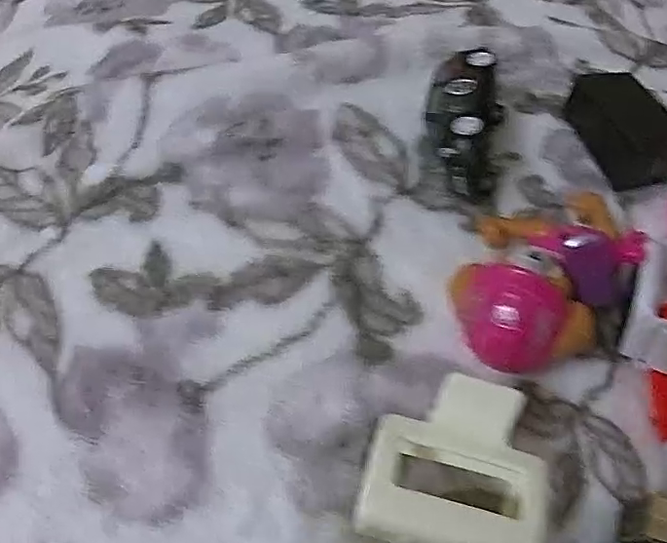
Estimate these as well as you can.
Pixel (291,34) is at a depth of 28.1 cm.
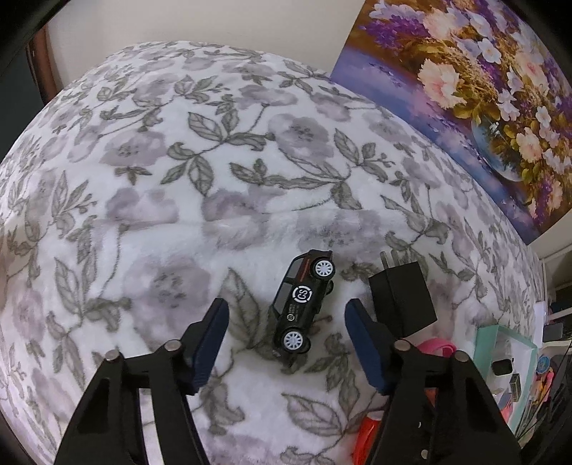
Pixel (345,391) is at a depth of 12.9 cm.
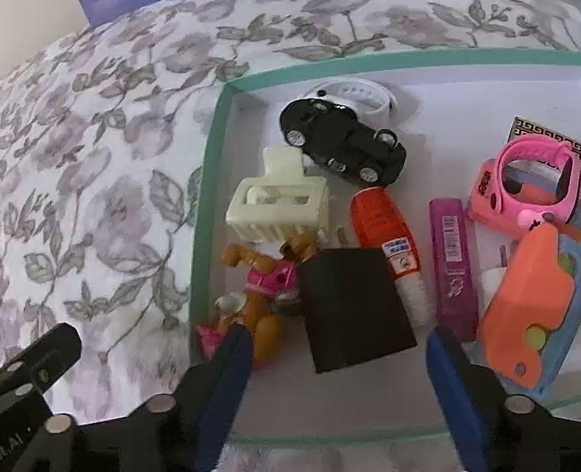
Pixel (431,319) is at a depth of 17.6 cm.
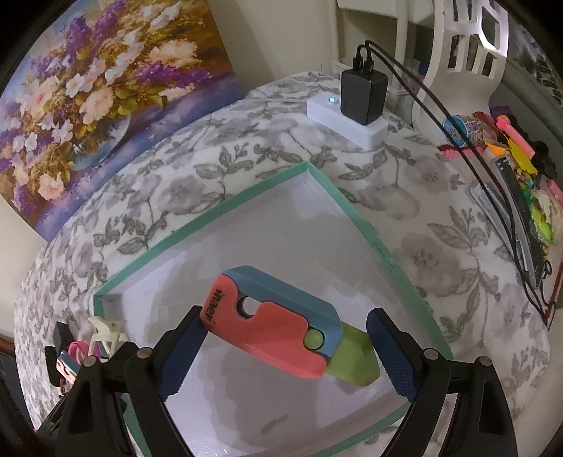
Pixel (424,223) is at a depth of 19.0 cm.
